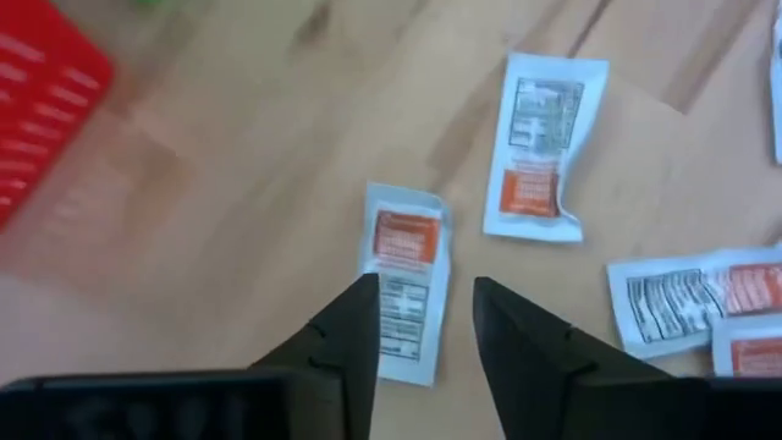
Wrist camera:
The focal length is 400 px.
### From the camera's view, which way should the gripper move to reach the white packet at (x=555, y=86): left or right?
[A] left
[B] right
[B]

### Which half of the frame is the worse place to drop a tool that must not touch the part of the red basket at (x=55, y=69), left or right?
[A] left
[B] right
[A]

